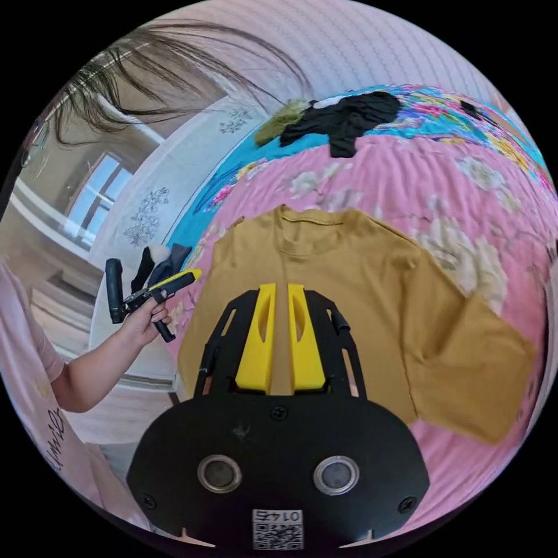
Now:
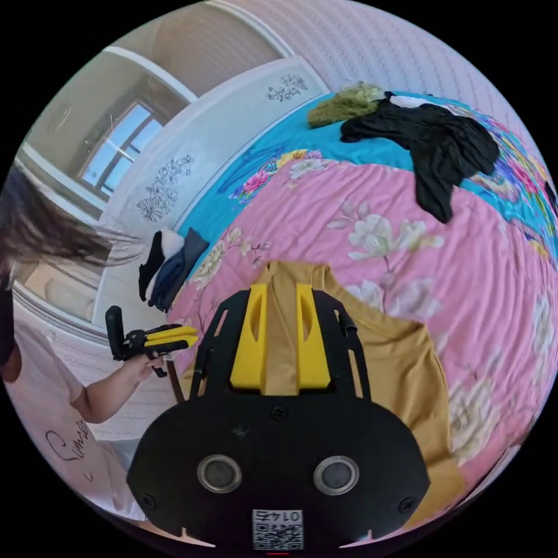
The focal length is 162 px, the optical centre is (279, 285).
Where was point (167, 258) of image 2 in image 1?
[156, 264]
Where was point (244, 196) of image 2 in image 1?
[215, 206]
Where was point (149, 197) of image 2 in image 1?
[134, 226]
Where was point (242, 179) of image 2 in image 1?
[212, 197]
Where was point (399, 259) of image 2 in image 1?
[324, 185]
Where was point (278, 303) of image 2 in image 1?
[249, 246]
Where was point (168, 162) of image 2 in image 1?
[148, 194]
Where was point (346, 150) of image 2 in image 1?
[283, 150]
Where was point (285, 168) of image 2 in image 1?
[243, 177]
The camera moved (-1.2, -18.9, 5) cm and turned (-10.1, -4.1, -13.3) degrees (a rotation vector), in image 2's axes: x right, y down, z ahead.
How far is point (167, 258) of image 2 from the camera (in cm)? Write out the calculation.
In image 1: (156, 264)
Lens distortion: too large to triangulate
Estimated depth ≈ 49.8 cm
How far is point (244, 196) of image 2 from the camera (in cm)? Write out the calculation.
In image 1: (215, 206)
Lens distortion: too large to triangulate
Estimated depth ≈ 54.6 cm
